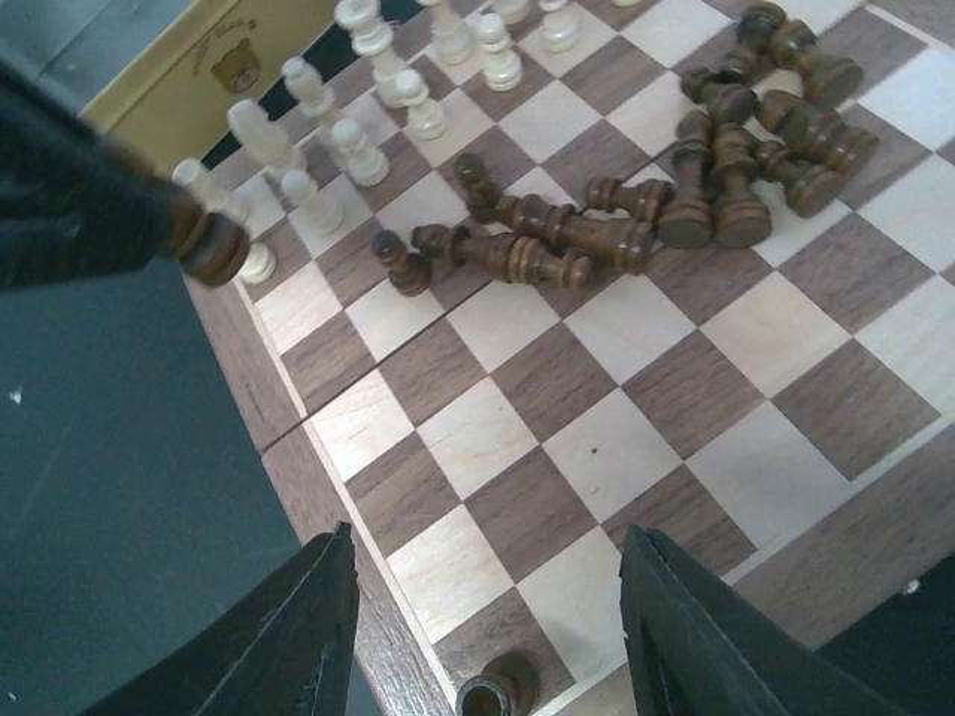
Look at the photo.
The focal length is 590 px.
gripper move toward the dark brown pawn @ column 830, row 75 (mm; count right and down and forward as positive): (108, -73, 133)
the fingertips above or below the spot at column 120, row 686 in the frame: above
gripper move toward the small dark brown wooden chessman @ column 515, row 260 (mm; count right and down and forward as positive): (10, -17, 116)
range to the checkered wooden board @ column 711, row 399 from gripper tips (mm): 106
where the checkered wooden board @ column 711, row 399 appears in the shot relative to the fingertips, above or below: above
